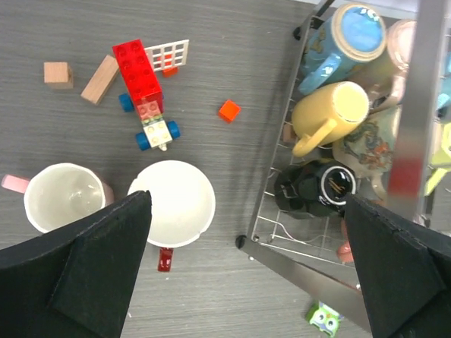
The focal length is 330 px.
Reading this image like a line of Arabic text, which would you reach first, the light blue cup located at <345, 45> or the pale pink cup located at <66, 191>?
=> the light blue cup
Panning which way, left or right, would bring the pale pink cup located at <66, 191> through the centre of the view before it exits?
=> left
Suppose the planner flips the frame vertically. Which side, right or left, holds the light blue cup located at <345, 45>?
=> right
